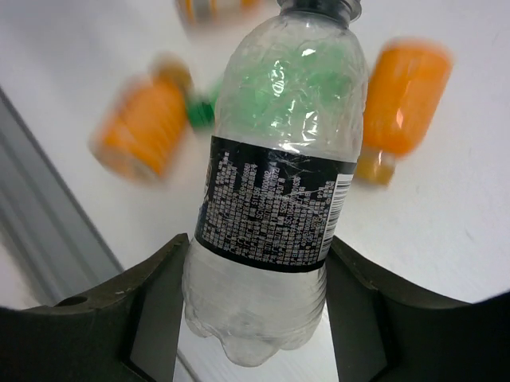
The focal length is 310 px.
Q: Relative position in the image: is the orange bottle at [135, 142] right or left of the yellow cap at [376, 163]?
A: left
Q: Is the orange bottle more than 8 centimetres wide? (Y/N)
A: N
